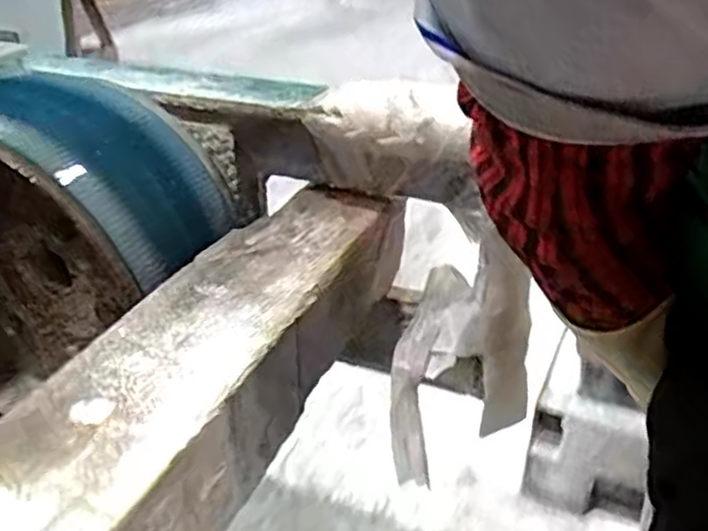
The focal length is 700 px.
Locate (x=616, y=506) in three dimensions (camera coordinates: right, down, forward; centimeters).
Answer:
(38.0, 35.0, 102.7)

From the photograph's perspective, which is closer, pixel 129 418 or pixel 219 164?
pixel 129 418

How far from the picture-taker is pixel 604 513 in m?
1.034

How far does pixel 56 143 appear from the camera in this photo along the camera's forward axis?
1.515 ft

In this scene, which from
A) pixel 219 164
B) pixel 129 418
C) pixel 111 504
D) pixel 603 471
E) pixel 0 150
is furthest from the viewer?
pixel 603 471

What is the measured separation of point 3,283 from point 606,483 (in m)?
0.842

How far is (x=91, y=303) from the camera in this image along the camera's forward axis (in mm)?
554

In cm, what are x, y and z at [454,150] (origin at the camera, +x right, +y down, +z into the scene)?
(6.9, -8.0, 48.5)

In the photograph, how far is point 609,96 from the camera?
225mm

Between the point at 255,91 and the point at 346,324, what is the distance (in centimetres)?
20.0

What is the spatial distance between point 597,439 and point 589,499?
0.101 m

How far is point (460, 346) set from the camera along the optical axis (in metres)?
0.554

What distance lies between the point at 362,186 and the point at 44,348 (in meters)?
0.297

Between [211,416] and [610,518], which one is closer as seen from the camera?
[211,416]

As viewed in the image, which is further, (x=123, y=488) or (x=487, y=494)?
(x=487, y=494)

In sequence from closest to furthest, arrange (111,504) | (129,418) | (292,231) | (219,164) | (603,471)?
(111,504) → (129,418) → (292,231) → (219,164) → (603,471)

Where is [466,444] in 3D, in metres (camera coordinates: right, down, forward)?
(0.173, 0.278, 1.094)

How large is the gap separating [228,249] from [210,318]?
3.30 inches

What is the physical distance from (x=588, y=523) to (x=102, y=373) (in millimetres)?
869

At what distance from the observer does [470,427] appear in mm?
1076

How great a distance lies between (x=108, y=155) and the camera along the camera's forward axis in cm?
47.8

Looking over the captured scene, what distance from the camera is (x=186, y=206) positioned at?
1.767 feet

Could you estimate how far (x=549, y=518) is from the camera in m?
1.046
